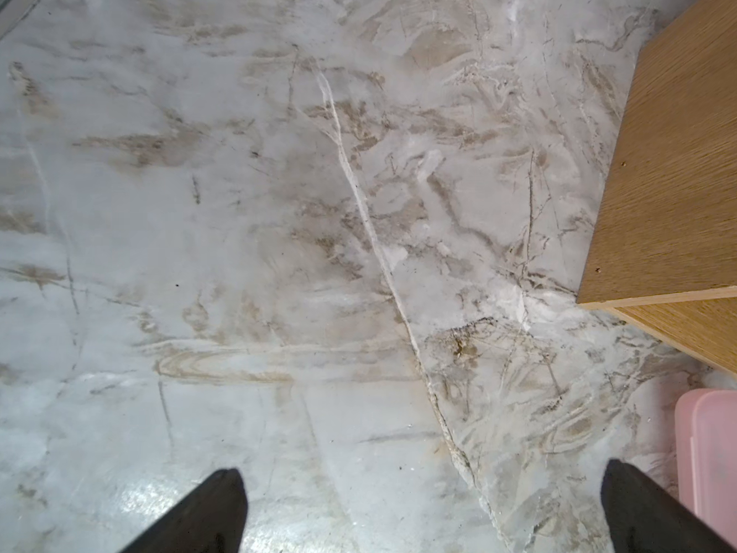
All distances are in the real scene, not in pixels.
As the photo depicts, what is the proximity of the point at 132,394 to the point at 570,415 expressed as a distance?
296mm

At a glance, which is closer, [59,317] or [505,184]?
[59,317]

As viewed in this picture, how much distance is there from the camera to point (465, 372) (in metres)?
0.27

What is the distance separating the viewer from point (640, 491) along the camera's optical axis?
0.235ft

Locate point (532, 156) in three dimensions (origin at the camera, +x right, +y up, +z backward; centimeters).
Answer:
(13.9, 9.5, -29.7)

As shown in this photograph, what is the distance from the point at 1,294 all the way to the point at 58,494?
0.10 meters

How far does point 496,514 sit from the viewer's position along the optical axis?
0.26m

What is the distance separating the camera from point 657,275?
21.7cm

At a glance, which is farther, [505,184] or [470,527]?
[505,184]

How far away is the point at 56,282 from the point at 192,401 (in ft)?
0.32

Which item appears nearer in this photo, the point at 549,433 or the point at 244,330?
the point at 244,330

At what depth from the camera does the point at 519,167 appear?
29.4 cm

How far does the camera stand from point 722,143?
205mm

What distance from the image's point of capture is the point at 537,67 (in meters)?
0.31

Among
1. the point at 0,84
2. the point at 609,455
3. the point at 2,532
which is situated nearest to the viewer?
the point at 2,532

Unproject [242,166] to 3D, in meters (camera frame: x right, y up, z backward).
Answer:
(-0.079, 0.068, -0.259)

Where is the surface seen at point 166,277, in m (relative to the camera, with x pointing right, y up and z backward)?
(-0.118, -0.001, -0.244)

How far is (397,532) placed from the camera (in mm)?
245

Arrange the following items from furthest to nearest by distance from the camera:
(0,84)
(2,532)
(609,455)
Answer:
(609,455)
(0,84)
(2,532)

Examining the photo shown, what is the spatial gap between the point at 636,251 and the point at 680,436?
0.14 meters

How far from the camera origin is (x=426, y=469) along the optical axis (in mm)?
252

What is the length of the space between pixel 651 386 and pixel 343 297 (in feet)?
0.90

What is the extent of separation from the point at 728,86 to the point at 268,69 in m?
0.31
